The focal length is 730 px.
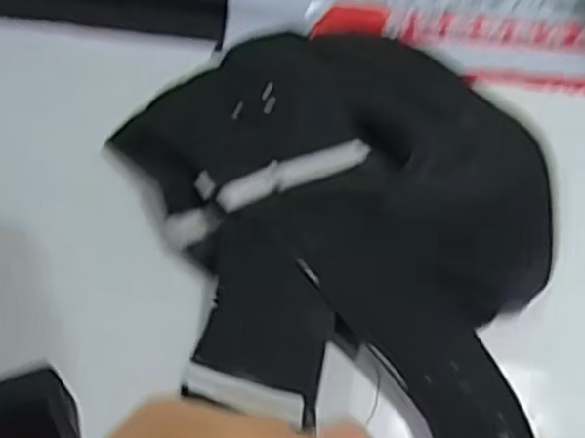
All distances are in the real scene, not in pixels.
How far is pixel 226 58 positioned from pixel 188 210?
17.5 centimetres

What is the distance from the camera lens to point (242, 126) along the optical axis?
20.76 inches

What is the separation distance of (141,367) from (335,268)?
0.13 metres

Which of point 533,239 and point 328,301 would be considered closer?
point 328,301

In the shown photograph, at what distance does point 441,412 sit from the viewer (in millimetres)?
387

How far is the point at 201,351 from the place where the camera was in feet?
1.24

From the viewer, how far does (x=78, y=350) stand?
420mm

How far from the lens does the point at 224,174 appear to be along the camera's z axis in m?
0.48

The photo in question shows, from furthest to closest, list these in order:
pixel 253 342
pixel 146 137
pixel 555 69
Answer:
pixel 555 69 > pixel 146 137 > pixel 253 342

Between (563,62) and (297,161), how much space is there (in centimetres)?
27.7

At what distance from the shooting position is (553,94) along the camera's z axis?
1.926 ft

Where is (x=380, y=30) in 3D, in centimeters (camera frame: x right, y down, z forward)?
(7.6, -16.4, 64.0)

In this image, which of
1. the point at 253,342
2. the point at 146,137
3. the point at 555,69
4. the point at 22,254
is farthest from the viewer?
the point at 555,69

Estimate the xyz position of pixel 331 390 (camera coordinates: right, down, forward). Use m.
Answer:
(0.021, 0.093, 0.388)

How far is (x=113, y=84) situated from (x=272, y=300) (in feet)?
0.87

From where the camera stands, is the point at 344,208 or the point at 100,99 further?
the point at 100,99

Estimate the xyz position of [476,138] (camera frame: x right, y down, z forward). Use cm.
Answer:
(13.2, -5.8, 52.5)

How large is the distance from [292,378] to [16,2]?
1.494ft

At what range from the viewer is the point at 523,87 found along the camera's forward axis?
23.04 inches

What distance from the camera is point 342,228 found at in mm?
457

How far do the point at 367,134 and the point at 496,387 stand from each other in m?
0.21

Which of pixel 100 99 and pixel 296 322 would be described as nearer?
pixel 296 322

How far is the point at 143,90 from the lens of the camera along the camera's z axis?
581 millimetres
